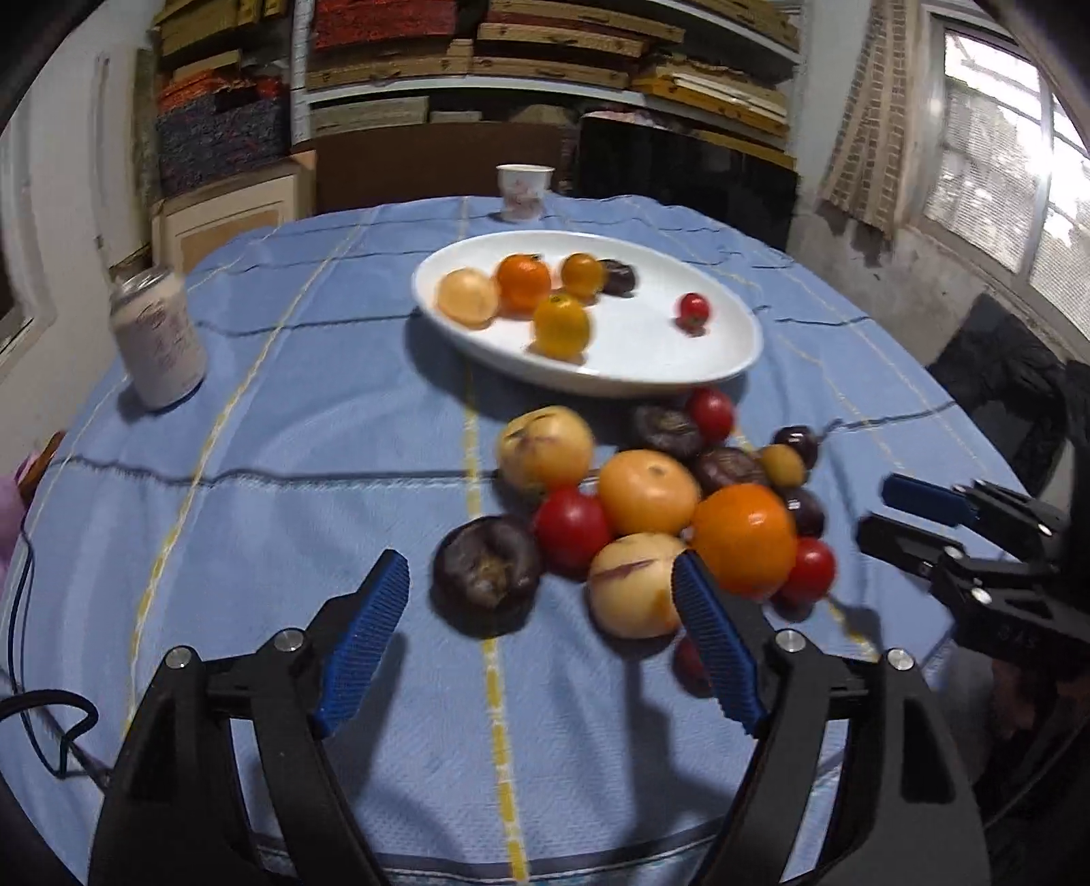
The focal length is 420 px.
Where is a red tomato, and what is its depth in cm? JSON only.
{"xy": [573, 530], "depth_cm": 15.2}
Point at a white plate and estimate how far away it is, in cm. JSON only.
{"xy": [637, 352], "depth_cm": 27.7}
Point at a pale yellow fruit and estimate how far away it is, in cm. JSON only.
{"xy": [630, 598], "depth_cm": 12.9}
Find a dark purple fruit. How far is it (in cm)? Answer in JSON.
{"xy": [800, 438], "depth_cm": 20.3}
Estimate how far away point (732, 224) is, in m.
1.371
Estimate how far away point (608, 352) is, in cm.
27.1
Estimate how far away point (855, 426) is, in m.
0.257
